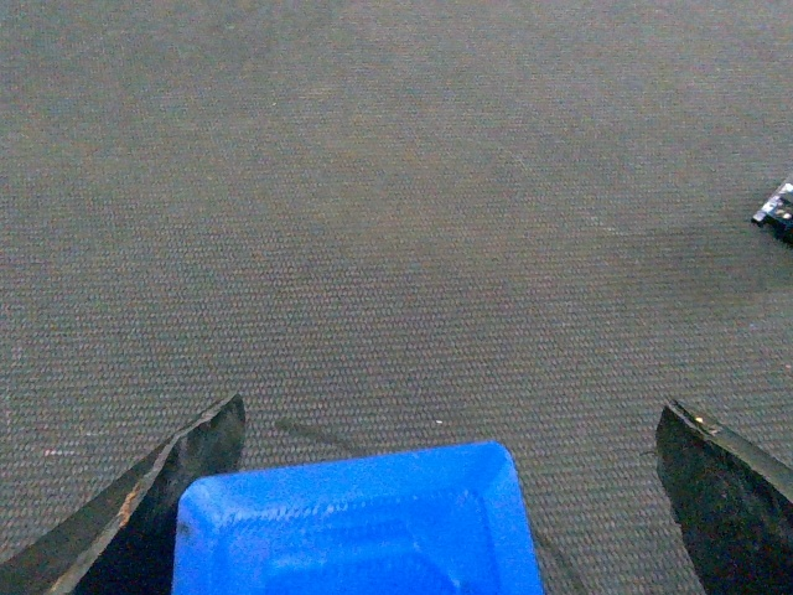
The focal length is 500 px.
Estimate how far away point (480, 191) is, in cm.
18.9
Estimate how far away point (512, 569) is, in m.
0.061
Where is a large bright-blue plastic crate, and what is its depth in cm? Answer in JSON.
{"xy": [425, 521], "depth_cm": 6.2}
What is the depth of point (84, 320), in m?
0.154
